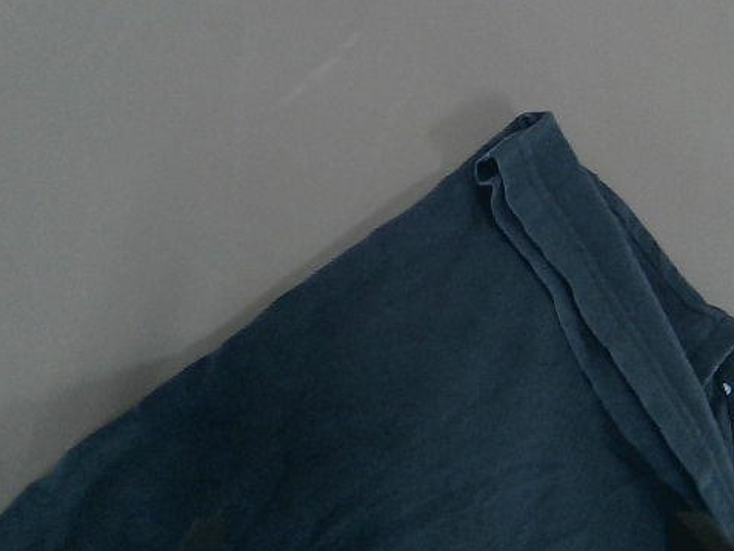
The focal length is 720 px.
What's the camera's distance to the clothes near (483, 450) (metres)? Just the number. 0.319
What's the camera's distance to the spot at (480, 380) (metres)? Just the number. 0.324
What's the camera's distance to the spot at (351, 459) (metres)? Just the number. 0.295
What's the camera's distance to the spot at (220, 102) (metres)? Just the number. 0.301
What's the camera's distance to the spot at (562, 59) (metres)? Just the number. 0.370
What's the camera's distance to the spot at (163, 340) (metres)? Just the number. 0.273
